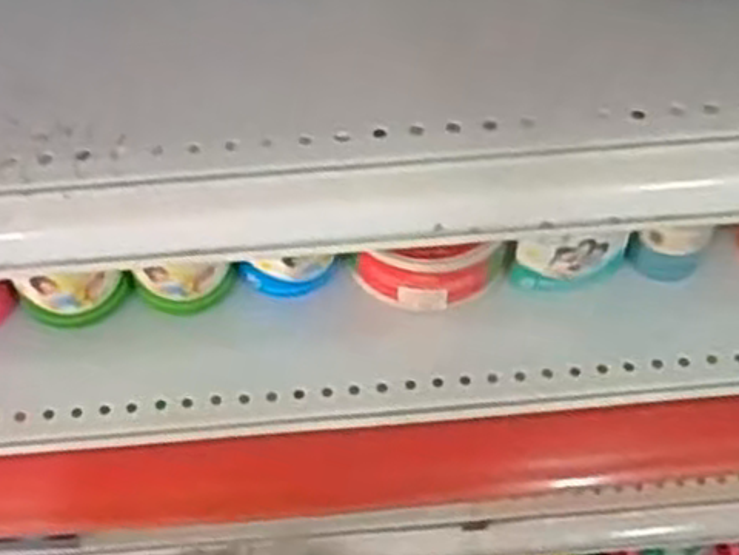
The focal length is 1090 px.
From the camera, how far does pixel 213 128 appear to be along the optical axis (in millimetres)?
377

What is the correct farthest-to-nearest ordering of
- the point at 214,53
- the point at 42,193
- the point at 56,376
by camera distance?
the point at 56,376 → the point at 214,53 → the point at 42,193

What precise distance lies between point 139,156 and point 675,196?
18.2cm

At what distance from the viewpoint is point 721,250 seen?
535mm

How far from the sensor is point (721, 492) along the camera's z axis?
0.674 meters

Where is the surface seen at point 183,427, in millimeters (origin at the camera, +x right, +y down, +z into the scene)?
(-84, 68, 489)

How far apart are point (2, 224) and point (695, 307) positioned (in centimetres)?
31.7

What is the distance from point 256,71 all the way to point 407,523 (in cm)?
33.6

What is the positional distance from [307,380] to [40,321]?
12.9 cm

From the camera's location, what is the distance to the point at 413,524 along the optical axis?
64.3 cm

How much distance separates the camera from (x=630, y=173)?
373mm

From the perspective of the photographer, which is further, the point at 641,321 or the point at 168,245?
the point at 641,321

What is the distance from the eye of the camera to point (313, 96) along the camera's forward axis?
38.3cm

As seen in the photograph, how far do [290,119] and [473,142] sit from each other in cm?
6.3

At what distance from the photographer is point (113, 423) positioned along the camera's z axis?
0.487m

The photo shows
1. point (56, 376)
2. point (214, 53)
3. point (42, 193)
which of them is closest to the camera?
point (42, 193)

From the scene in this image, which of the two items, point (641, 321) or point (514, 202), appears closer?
point (514, 202)

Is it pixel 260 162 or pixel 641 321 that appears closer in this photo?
pixel 260 162

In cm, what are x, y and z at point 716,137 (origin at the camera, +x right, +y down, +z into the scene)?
(11.5, -4.6, 37.1)

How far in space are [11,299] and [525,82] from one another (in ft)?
0.875

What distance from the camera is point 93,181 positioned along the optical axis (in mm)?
360

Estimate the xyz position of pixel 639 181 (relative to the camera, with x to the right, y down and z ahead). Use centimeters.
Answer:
(9.1, -3.2, 37.4)

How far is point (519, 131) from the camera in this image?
0.373 m
